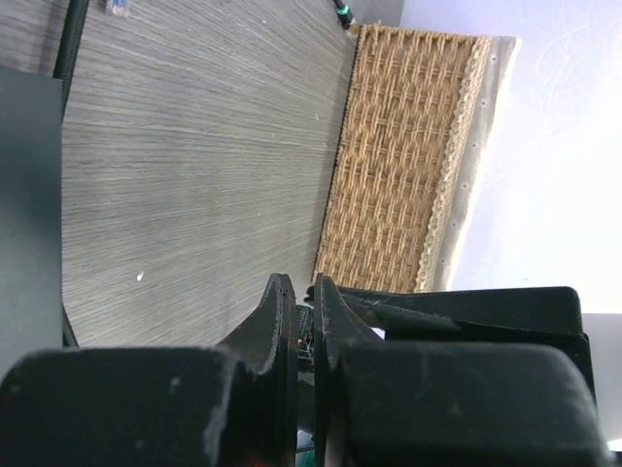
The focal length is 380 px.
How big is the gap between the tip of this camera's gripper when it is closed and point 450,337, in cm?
8.1

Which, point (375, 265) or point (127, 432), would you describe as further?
point (375, 265)

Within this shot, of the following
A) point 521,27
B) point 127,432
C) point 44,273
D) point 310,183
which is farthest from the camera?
point 521,27

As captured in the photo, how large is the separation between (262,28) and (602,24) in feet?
1.901

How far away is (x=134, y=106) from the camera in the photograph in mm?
200

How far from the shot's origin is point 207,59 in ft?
0.791

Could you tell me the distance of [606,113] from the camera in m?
0.585

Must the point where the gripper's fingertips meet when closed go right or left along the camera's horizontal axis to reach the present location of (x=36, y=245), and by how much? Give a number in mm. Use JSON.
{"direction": "left", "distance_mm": 104}

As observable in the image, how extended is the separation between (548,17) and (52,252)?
2.435 ft

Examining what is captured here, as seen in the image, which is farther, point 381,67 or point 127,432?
point 381,67

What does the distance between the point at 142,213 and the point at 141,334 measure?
0.082 meters

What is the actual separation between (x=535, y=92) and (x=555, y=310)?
0.583 m

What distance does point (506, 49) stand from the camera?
414 millimetres

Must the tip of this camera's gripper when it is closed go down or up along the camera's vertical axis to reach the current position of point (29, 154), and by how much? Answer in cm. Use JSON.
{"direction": "up", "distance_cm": 4.8}

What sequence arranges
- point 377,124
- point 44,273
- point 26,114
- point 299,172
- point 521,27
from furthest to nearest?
point 521,27 → point 377,124 → point 299,172 → point 44,273 → point 26,114

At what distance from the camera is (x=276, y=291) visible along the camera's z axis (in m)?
0.118

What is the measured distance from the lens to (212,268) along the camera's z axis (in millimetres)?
306

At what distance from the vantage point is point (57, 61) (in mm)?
157

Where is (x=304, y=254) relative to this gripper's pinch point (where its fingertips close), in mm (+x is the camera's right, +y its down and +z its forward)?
(-6, 6, 344)

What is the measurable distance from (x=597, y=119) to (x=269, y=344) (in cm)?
71.6

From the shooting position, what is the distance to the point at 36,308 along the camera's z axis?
0.502ft

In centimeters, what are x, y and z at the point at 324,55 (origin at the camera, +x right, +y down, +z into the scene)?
(1.3, -18.7, 39.6)

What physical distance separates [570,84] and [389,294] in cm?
62.6

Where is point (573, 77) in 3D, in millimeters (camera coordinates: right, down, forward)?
(413, -249, 595)

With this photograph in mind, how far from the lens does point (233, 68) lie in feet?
0.878

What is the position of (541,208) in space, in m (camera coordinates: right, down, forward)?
(0.387, -0.045, 0.637)
